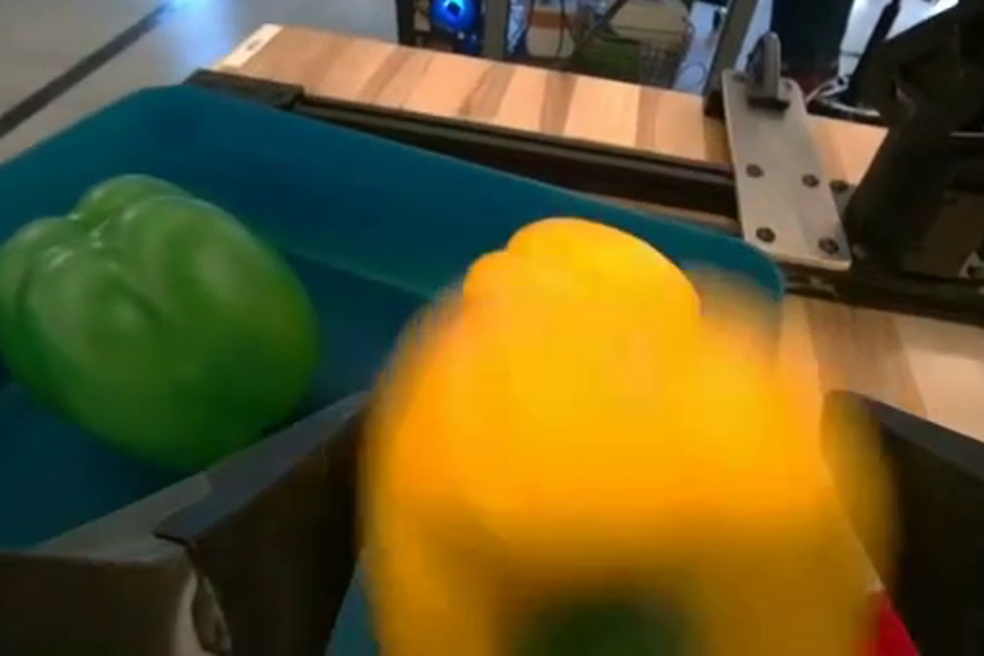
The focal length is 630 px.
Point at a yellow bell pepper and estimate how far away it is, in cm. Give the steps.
Pixel: (599, 406)
Edges: (367, 437), (822, 437)
Size in pixels = 822 − 367 = 455 px
Real size ≈ 7.0 cm
Distance = focal length × real size / size in pixels = 630 × 7.0 / 455 = 9.7 cm
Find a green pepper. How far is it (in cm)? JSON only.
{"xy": [145, 338], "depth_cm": 15.5}
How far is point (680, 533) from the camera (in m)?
0.087
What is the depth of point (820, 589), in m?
0.089
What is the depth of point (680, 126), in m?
0.371
